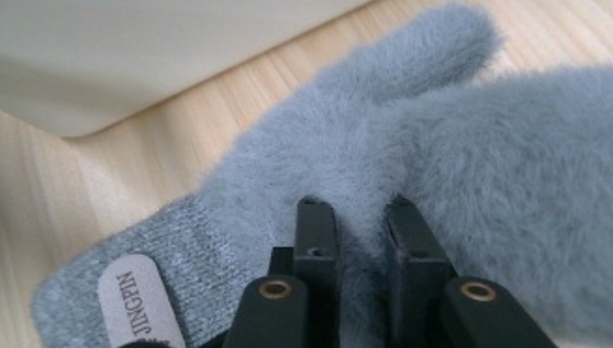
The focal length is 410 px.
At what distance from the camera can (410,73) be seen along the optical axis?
0.340ft

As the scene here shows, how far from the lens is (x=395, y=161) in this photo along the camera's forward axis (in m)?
0.089

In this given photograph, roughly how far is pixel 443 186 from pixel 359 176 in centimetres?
1.8

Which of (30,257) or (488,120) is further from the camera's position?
(30,257)

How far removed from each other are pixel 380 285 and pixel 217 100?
0.150 meters

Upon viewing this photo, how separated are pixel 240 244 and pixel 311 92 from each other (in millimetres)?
42

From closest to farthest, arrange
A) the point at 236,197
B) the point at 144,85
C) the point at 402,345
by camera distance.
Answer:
the point at 402,345 < the point at 236,197 < the point at 144,85

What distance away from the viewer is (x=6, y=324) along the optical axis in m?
0.183

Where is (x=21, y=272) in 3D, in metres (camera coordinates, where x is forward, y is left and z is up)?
(0.191, 0.135, -0.047)

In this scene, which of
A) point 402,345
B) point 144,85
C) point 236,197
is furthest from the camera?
point 144,85

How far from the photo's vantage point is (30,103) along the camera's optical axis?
6.63 inches

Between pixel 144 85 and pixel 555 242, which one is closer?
pixel 555 242

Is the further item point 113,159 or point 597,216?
point 113,159

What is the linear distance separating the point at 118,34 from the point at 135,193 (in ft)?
0.249

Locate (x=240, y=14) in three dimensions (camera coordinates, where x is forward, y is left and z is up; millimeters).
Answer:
(173, 28, 67)

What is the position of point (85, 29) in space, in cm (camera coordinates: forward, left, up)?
(14.5, 7.8, 5.1)

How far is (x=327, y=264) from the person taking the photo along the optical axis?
7.2cm

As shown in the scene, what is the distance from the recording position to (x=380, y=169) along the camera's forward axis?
88 mm

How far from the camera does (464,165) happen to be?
3.45 inches

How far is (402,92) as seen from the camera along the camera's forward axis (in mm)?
102

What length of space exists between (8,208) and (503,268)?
0.743ft

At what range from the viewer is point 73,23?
0.464 feet

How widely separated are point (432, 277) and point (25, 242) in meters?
0.203
